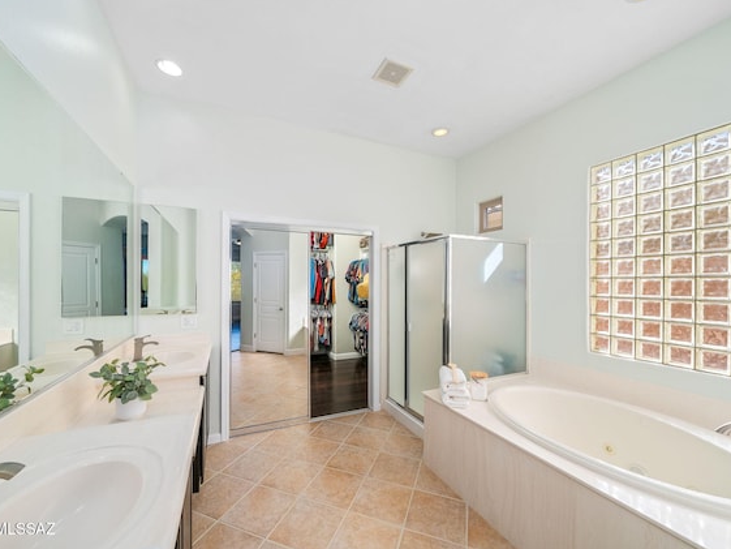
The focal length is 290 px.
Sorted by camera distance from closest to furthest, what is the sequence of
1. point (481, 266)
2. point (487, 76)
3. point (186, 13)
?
1. point (186, 13)
2. point (487, 76)
3. point (481, 266)

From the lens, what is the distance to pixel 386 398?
9.88 ft

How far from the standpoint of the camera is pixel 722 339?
5.39 feet

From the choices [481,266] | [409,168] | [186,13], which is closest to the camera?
[186,13]

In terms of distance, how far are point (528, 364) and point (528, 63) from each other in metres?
2.33

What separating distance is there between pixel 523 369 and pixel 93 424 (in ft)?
9.69

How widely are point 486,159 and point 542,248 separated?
114 cm

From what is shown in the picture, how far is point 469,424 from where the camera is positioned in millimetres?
1767

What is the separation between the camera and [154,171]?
2172 mm

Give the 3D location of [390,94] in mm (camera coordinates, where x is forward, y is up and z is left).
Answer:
(2235, 1400, -187)

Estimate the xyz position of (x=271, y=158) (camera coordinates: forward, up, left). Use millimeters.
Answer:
(2551, 1044, 851)

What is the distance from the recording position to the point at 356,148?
9.56ft

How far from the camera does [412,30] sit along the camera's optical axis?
5.45 ft

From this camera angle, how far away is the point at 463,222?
3320mm

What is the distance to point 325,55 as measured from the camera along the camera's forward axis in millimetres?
1840

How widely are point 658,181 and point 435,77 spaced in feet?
5.34

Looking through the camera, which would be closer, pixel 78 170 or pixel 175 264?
pixel 78 170

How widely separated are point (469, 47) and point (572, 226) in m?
1.52

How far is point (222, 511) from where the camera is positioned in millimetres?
1615

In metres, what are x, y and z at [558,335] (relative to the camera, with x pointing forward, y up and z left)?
(2.40, -0.51, -1.58)

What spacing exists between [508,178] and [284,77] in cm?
216

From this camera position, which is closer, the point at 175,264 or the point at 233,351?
the point at 175,264

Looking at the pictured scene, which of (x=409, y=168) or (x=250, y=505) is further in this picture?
(x=409, y=168)
